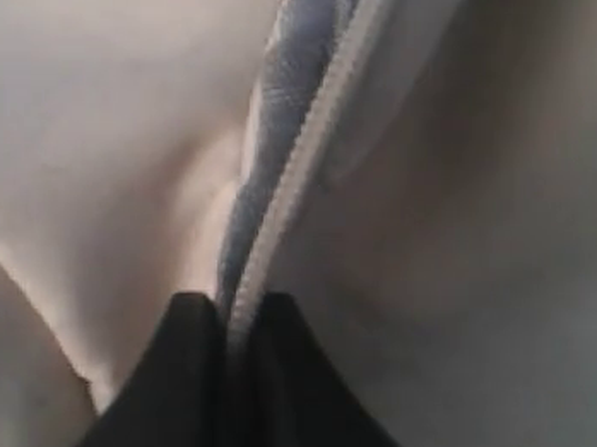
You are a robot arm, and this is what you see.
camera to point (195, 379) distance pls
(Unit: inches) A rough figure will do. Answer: 4 inches
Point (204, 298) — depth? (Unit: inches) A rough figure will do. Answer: 4 inches
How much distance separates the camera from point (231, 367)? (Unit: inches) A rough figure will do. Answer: 4 inches
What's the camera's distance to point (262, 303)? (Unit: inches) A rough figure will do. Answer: 4 inches
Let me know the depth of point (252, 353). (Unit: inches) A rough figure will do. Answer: 4 inches
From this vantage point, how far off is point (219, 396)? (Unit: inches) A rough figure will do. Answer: 4 inches
